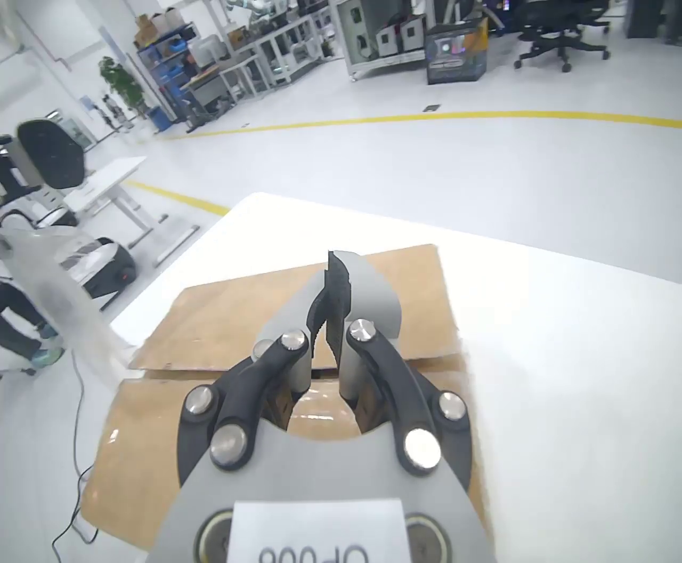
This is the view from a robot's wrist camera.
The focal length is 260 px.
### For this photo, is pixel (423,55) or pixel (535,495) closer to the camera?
pixel (535,495)

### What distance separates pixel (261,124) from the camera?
approx. 3.36 m

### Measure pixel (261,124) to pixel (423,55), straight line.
approx. 2.10 m

